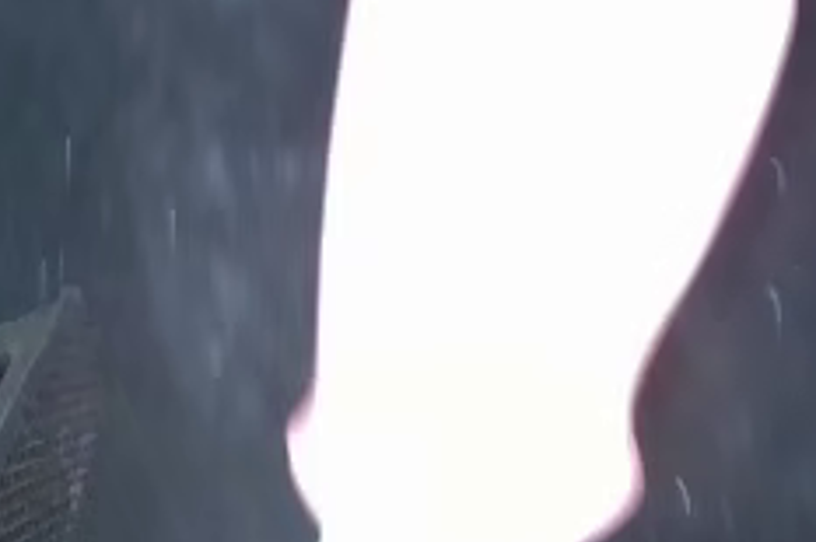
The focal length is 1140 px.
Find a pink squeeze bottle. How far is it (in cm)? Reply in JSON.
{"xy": [569, 1], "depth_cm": 12.8}
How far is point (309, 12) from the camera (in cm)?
15.6
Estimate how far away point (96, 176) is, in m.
0.165
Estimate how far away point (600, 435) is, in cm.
15.8
